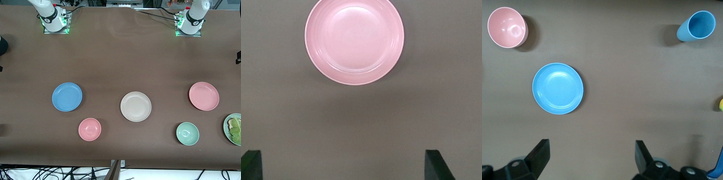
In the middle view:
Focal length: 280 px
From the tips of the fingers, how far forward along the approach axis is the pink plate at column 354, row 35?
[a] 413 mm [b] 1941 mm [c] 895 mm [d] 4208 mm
a
